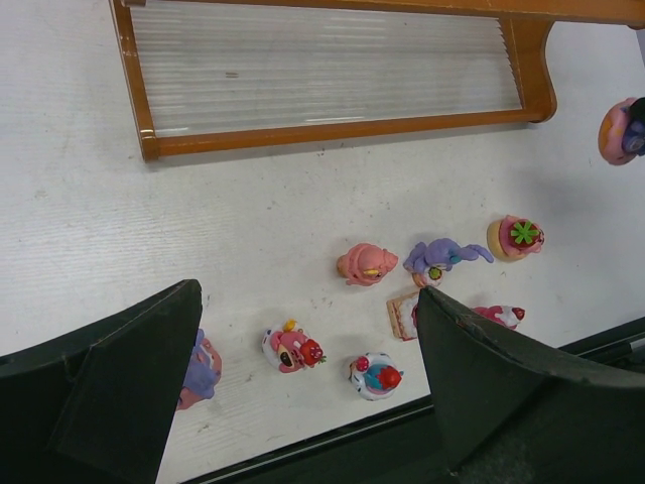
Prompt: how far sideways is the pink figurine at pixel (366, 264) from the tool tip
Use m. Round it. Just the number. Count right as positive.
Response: 0.04

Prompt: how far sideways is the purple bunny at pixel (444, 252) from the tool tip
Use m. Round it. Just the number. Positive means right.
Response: 0.12

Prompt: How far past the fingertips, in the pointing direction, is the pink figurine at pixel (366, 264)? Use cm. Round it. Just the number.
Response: 12

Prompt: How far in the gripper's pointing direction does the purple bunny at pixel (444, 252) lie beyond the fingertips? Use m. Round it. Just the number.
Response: 0.16

